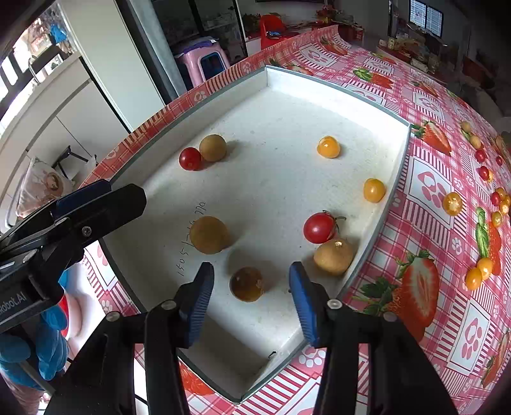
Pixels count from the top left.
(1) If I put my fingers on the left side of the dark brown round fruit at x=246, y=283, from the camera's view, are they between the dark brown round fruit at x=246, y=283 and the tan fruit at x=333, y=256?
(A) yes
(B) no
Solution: (B) no
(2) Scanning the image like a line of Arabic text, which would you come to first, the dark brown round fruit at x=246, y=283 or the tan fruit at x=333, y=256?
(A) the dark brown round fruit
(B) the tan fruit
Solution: (B) the tan fruit
